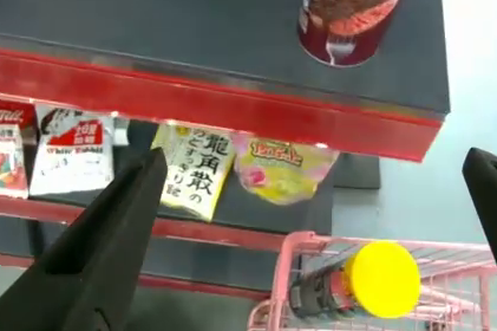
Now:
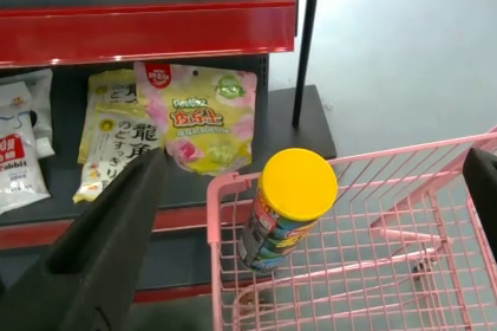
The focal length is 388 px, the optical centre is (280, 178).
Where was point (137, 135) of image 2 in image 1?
[209, 145]
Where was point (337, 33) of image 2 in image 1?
hidden
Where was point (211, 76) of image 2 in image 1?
hidden
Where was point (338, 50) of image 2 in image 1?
hidden
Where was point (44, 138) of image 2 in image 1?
[122, 129]
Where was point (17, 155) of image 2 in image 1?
[95, 141]
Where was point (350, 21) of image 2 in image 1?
hidden
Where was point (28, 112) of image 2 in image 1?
hidden
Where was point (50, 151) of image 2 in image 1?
[125, 142]
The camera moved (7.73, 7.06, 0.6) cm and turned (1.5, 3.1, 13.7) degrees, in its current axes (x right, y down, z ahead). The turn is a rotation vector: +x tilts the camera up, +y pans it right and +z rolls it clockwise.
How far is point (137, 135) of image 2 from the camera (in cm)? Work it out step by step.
Match in image 1: (209, 145)
Lens distortion: small
Without the rotation = (209, 145) rotated by (-1.5, -3.1, -13.7) degrees = (183, 175)
Shift in x = 183 − 137 = 46 px
Pixels from centre = 183 − 280 = -97 px
Depth = (focal length × move right − pixels from centre × move ahead) / shift = (388 × 7.73 − (-97) × 0.6) / 46 = (2999.24 − (-58.2)) / 46 = 3057.44 / 46 = 66.5 cm
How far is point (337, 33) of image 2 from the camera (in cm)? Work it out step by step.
Match in image 1: hidden, so can't triangulate
Estimated depth ≈ 152.2 cm
